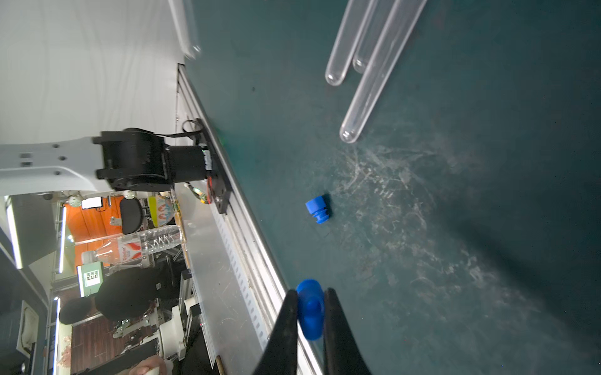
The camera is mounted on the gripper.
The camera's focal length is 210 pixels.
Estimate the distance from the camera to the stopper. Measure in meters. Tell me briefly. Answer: 0.084 metres.
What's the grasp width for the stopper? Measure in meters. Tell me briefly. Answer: 0.011 metres or so.
